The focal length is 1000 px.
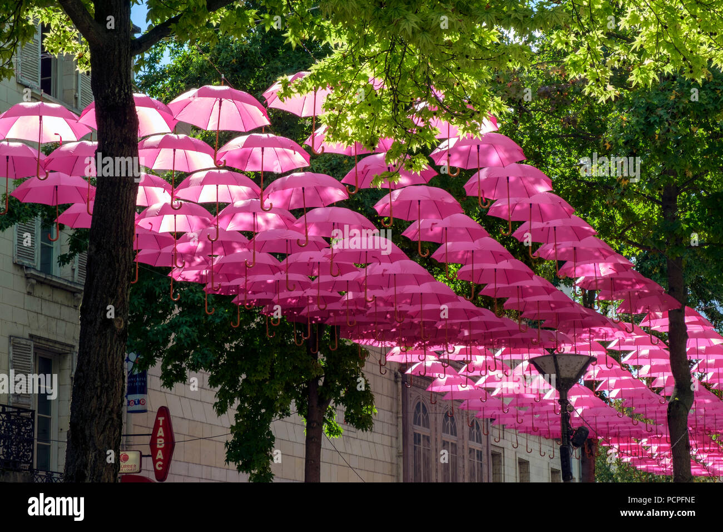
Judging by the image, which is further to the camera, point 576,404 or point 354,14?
point 576,404

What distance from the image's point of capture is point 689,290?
30.9 m

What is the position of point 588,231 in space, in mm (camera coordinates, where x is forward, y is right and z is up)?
(16344, 3710, 568)

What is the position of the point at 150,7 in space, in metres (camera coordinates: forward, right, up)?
(11.35, -2.39, 2.93)

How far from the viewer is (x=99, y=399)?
895 cm

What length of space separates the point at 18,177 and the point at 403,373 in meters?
22.1

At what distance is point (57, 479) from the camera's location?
19750 millimetres

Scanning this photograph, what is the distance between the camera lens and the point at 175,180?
1997 cm

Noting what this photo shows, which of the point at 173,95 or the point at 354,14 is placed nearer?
the point at 354,14

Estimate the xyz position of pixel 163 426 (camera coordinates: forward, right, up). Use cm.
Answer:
(2200, -436, -353)

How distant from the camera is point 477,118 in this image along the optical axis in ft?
35.8

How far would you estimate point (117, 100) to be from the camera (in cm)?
966

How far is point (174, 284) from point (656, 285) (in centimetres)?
879

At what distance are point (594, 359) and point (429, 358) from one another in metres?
6.71

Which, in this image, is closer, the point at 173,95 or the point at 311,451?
the point at 311,451

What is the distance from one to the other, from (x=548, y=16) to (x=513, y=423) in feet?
86.5

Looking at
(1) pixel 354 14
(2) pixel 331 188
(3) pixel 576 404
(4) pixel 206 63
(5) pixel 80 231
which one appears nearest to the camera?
(1) pixel 354 14

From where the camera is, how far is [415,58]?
10.8m

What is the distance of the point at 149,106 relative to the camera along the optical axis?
44.1ft

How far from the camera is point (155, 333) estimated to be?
17.2 metres

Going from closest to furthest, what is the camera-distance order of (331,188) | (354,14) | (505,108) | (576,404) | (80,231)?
(354,14)
(505,108)
(331,188)
(80,231)
(576,404)

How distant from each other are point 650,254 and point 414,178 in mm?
8446

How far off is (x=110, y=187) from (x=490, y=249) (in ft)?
25.6
